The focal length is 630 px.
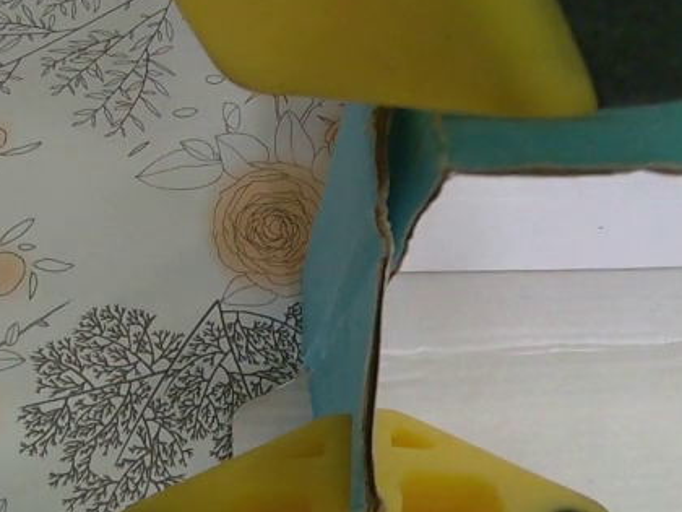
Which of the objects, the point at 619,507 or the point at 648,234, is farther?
the point at 648,234

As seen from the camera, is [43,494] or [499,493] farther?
[43,494]

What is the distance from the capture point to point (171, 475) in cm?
16.9

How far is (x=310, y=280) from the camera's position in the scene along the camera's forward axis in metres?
0.170

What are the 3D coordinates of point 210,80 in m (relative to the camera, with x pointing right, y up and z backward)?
(-0.043, 0.058, -0.205)

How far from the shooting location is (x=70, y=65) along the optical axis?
19.8 cm

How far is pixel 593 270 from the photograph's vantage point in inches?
8.18

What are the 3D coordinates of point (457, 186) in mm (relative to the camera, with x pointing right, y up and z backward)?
(38, 23, -208)

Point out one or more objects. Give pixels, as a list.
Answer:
- standing turquoise wall [346,295]

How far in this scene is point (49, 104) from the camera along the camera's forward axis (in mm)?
193

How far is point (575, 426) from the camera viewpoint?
0.191m

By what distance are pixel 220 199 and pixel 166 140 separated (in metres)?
0.026

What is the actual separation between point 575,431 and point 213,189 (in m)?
0.131

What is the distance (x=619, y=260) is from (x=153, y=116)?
0.523 feet

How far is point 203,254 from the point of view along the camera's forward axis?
0.615ft

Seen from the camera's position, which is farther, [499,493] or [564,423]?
[564,423]

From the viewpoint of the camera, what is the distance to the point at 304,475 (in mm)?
75

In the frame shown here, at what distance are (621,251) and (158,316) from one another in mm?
150
